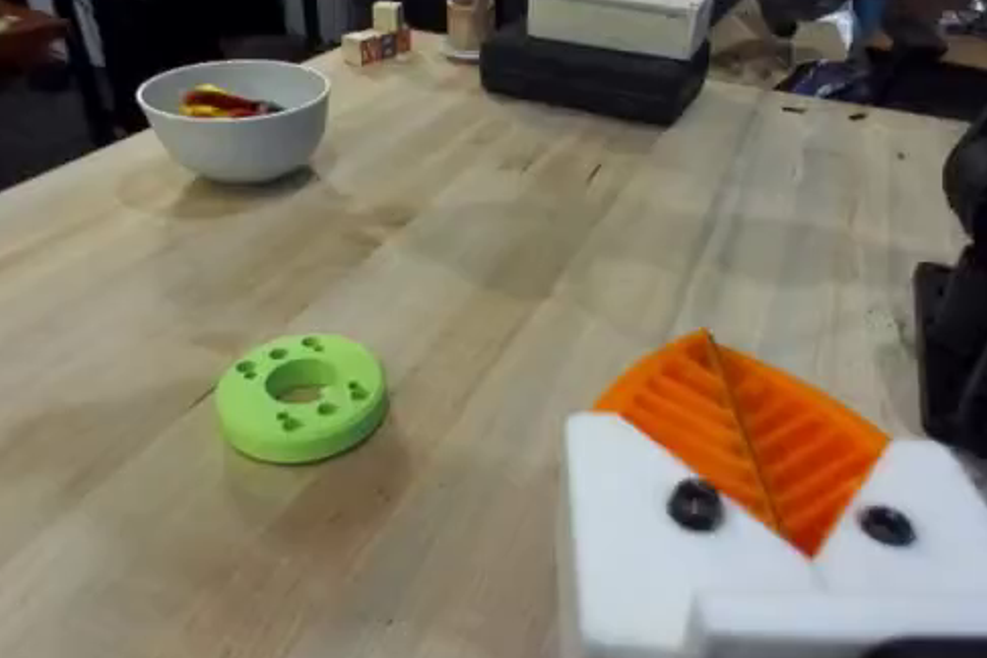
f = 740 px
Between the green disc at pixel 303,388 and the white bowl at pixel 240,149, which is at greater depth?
The white bowl.
